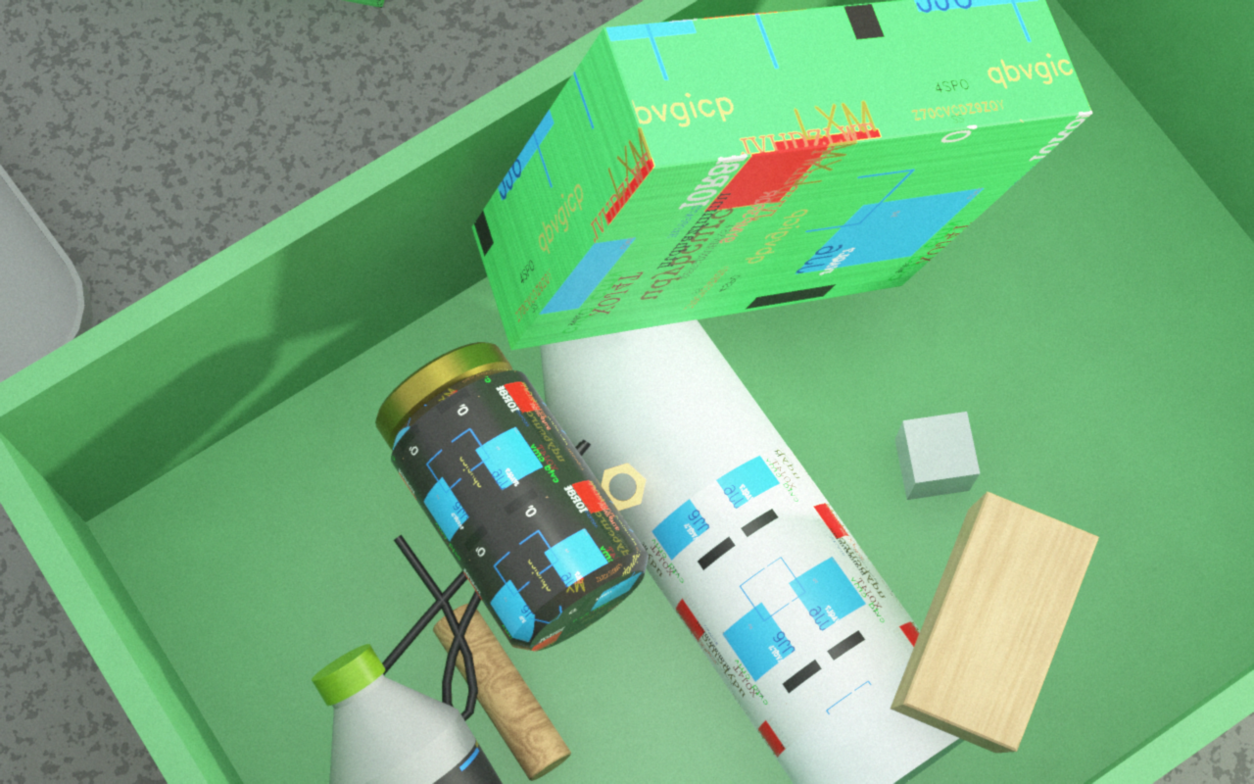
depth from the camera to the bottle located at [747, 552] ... 0.949 m
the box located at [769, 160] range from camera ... 0.835 m
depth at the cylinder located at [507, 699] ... 0.992 m
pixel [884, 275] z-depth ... 1.022 m
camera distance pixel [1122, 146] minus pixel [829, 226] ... 0.176 m
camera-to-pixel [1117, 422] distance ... 1.060 m
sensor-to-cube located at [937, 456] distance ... 1.021 m
